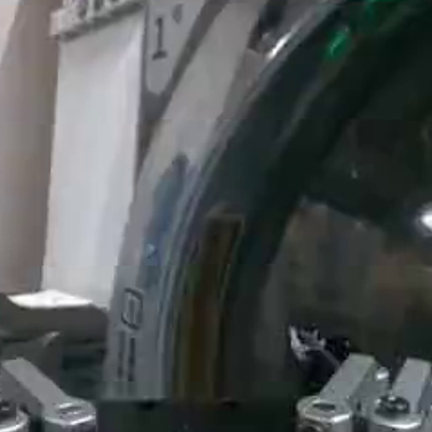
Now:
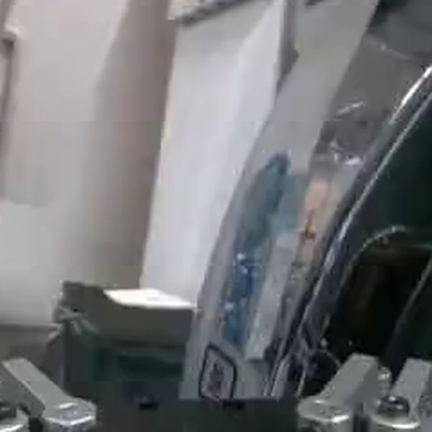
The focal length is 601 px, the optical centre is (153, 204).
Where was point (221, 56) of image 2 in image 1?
[103, 69]
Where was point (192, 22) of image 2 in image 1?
[73, 37]
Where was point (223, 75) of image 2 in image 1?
[106, 86]
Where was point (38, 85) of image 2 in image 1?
out of view
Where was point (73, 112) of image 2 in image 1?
out of view
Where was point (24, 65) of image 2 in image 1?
out of view
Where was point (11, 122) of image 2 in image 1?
out of view
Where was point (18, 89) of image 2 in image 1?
out of view
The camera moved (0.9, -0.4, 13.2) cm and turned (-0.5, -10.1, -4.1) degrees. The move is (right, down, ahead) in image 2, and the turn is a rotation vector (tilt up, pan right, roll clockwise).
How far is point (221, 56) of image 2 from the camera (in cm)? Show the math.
Match in image 1: (103, 69)
Lens distortion: small
Without the rotation = (103, 69) rotated by (0.5, 10.1, 4.1) degrees = (219, 64)
Parallax in y = 64 - 56 = 8 px, too small to triangulate
Depth by eye ~ 218.5 cm
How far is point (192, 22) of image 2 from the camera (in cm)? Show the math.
Match in image 1: (73, 37)
Lens distortion: small
Without the rotation = (73, 37) rotated by (0.5, 10.1, 4.1) degrees = (192, 31)
Parallax in y = 31 - 22 = 9 px, too small to triangulate
Depth by eye ~ 239.1 cm
